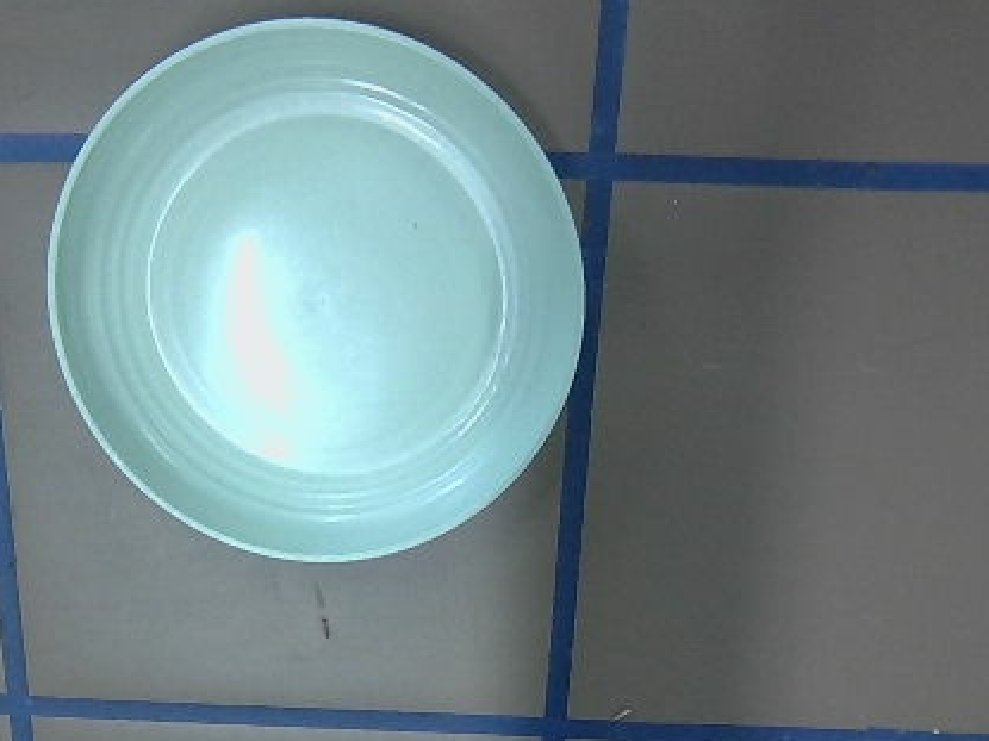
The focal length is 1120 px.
how wide the plate @ (315, 287) is, in cm? Reply in plain English.
19.6 centimeters wide.
In this picture, how far from the camera is the plate @ (315, 287), in cm? Reply in plain English.
Estimated at 42.3 centimeters.
